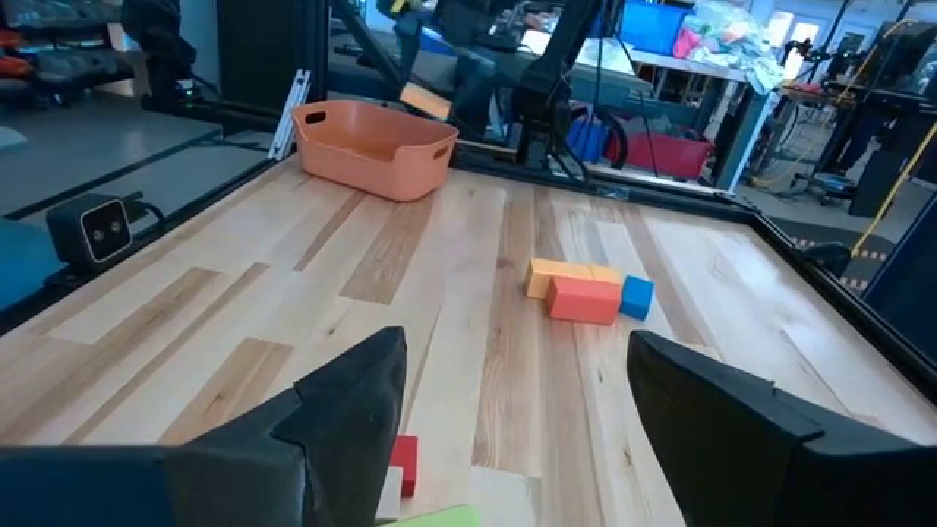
Question: Do the gripper's fingertips sit within 20 cm of the blue block at (x=639, y=287), measured in a straight line?
A) Yes
B) No
Answer: B

Question: To line up with the gripper, should the red block at (x=583, y=300) travel right or left across the picture?
A) right
B) left
Answer: B

Question: If the gripper travels 40 cm the way it's pointing, do its fingertips pass the point level with the red block at (x=583, y=300)?
A) Yes
B) No
Answer: A

